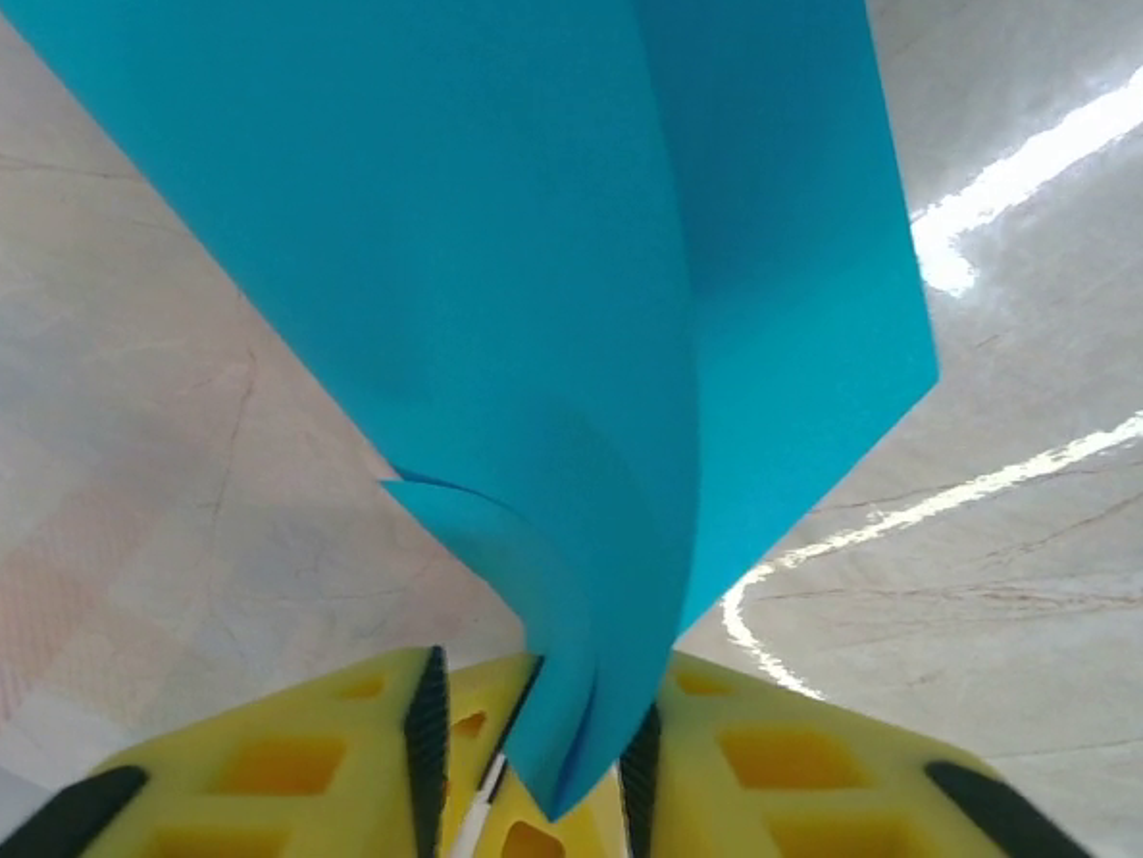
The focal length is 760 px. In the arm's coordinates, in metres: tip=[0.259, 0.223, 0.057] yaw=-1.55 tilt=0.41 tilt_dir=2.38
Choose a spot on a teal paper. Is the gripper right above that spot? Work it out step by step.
Teal paper: pixel (533, 112)
Where the gripper would land: (613, 419)
Offset right in the picture ≈ -0.011 m
Offset up in the picture ≈ 0.054 m
Picture right, in the arm's axes = (cos(yaw), sin(yaw)) = (cos(-1.55), sin(-1.55)) = (0.021, -1.000)
Picture up, in the arm's axes = (-sin(yaw), cos(yaw)) = (1.000, 0.021)
Move = offset right × picture right + offset up × picture up = -0.011 × (0.021, -1.000) + 0.054 × (1.000, 0.021) = (0.054, 0.012) m
Target = tip + move = (0.259, 0.223) + (0.054, 0.012) = (0.313, 0.235) m
Distance to move = √(0.054² + 0.012²) = 0.055 m
Lined up (within 0.02 m)? 0.055 ≥ 0.02, so no
